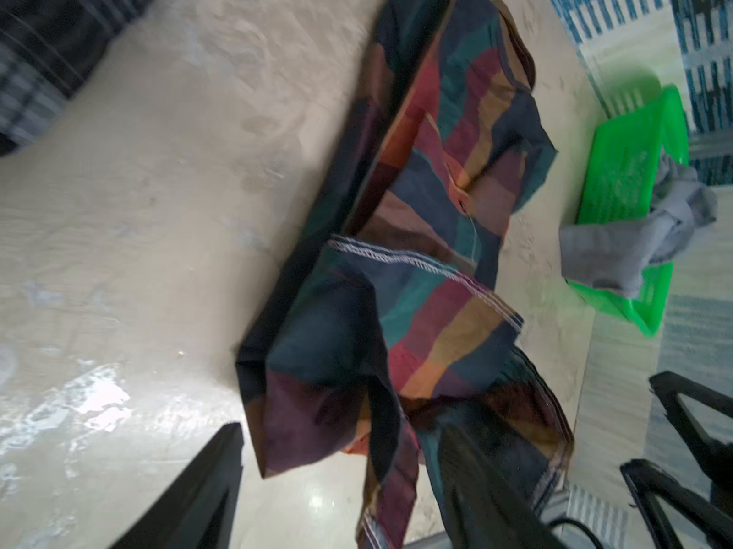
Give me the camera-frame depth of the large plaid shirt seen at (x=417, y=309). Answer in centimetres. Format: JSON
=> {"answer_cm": 25.2}
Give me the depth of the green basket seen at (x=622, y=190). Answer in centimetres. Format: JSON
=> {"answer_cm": 54.0}
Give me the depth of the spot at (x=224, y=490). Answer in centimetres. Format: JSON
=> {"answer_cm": 7.2}
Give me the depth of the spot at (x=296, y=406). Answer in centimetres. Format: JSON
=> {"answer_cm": 18.2}
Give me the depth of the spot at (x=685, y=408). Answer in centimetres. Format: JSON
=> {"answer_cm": 24.0}
